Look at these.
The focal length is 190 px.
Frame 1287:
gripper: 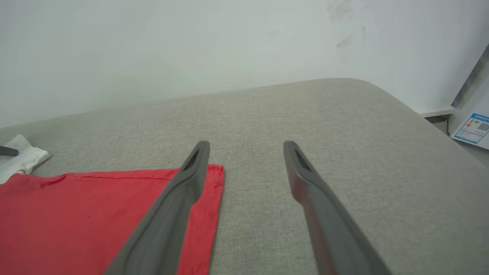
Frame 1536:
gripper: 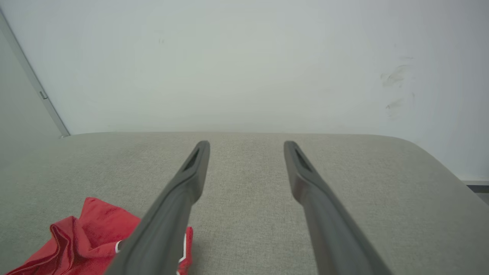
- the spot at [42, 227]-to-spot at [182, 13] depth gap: 11.3 inches
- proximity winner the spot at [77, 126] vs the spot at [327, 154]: The spot at [327, 154]
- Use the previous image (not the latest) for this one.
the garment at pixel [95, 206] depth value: 7.9 inches
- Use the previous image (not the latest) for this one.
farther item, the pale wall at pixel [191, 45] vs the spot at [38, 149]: The pale wall at pixel [191, 45]
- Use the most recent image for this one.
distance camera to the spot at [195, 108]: 28.3 inches
